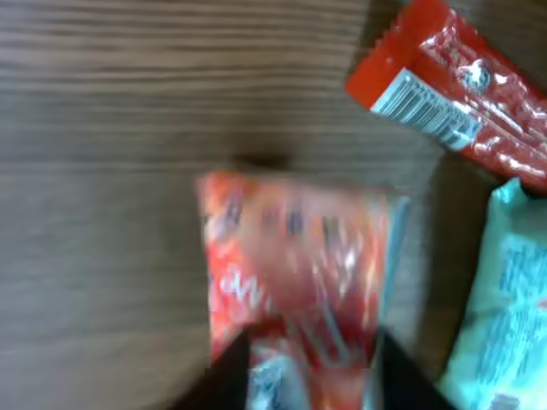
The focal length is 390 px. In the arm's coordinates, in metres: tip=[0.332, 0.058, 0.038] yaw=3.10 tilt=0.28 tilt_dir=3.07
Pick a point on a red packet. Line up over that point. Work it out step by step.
Red packet: at (294, 273)
Spot straight below the gripper: (314, 342)
Error right in the image ≈ -0.005 m
Error up in the image ≈ 0.021 m
Image right, in the arm's axes = (cos(yaw), sin(yaw)) = (cos(3.10), sin(3.10)) = (-0.999, 0.042)
Image up, in the arm's axes = (-sin(yaw), cos(yaw)) = (-0.042, -0.999)
Move = error right · image right + error up · image up = -0.005 · (-0.999, 0.042) + 0.021 · (-0.042, -0.999) = (0.004, -0.021) m
Target = tip + move = (0.332, 0.058) + (0.004, -0.021) = (0.336, 0.037) m
Length of the move = √(0.004² + (-0.021)²) = 0.021 m
Lined up before moving (within 0.02 m)? 0.021 ≥ 0.02, so no
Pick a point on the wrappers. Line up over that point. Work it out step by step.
Wrappers: at (497, 107)
Spot straight below the gripper: (314, 342)
Error right in the image ≈ 0.067 m
Error up in the image ≈ 0.048 m
Image right, in the arm's axes = (cos(yaw), sin(yaw)) = (cos(3.10), sin(3.10)) = (-0.999, 0.042)
Image up, in the arm's axes = (-sin(yaw), cos(yaw)) = (-0.042, -0.999)
Move = error right · image right + error up · image up = 0.067 · (-0.999, 0.042) + 0.048 · (-0.042, -0.999) = (-0.069, -0.045) m
Target = tip + move = (0.332, 0.058) + (-0.069, -0.045) = (0.263, 0.013) m
Length of the move = √((-0.069)² + (-0.045)²) = 0.082 m
Lined up before moving (within 0.02 m)? 0.082 ≥ 0.02, so no
